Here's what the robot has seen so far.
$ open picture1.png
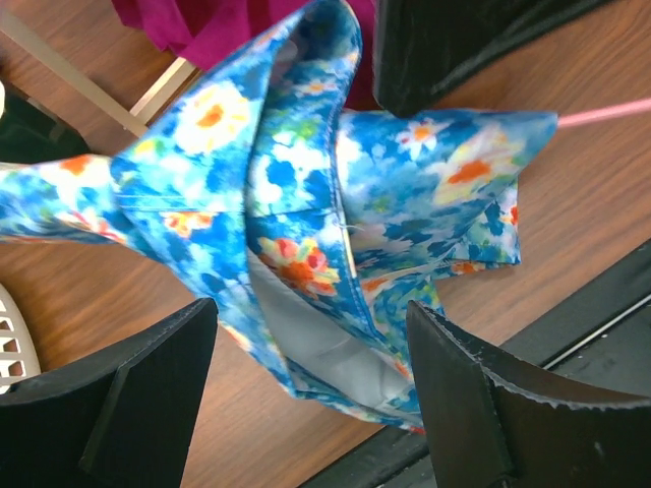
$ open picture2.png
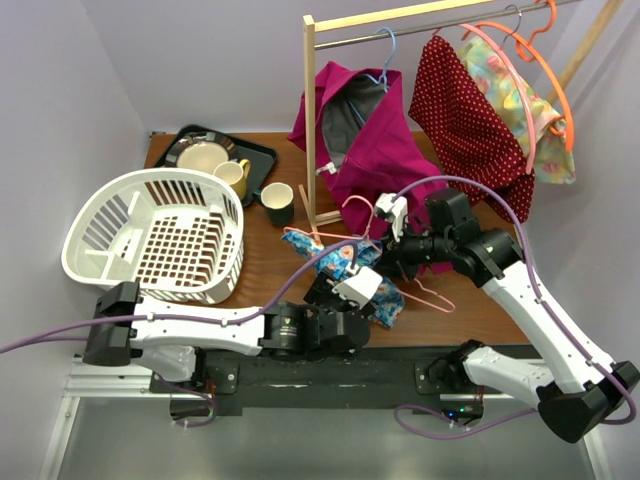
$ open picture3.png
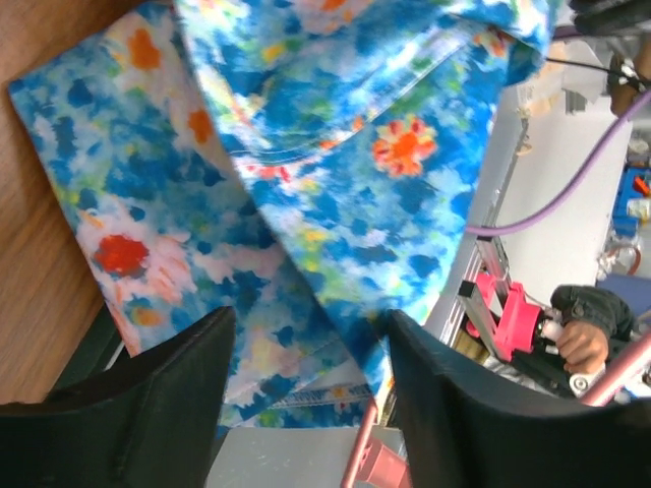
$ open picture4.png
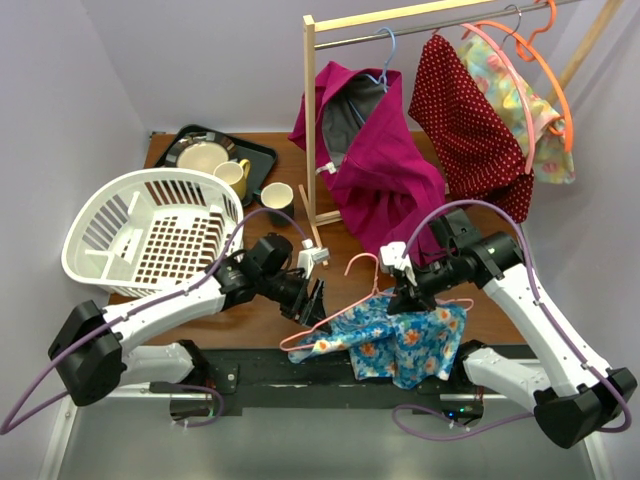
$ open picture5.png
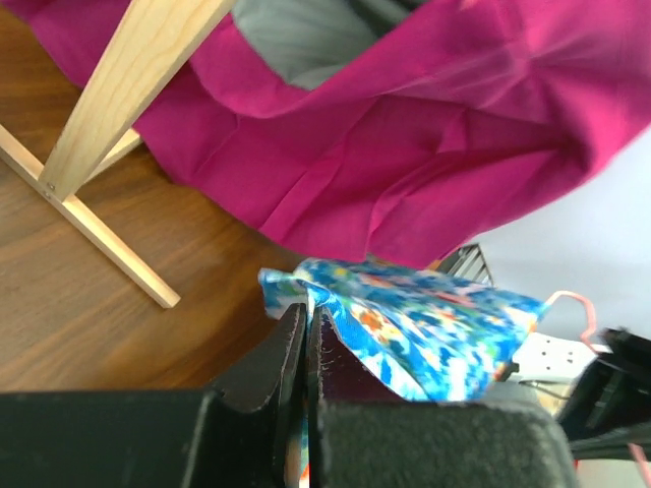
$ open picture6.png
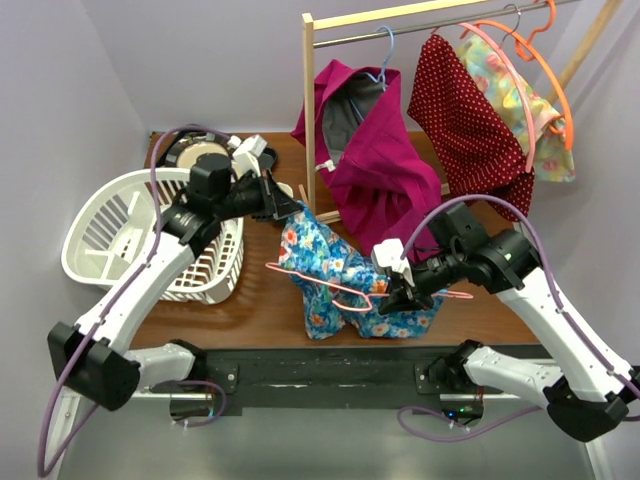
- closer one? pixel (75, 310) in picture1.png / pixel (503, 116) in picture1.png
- Pixel (503, 116) in picture1.png is closest.
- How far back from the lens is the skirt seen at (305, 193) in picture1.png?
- I'd say 6.1 inches.
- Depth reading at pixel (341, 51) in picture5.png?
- Pixel (341, 51) in picture5.png sits about 9.2 inches away.
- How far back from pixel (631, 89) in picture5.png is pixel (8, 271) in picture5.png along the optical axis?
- I'd say 3.0 inches.
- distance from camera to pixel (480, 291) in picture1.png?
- It's roughly 12.1 inches from the lens.
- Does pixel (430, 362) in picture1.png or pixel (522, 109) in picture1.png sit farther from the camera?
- Pixel (522, 109) in picture1.png sits farther back.
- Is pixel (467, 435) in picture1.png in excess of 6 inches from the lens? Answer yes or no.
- No.
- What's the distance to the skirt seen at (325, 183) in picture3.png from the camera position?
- Maybe 6.3 inches.
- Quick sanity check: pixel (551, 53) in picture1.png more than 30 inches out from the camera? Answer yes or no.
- No.
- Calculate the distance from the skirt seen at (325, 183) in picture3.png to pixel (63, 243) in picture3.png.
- My estimate is 5.5 inches.
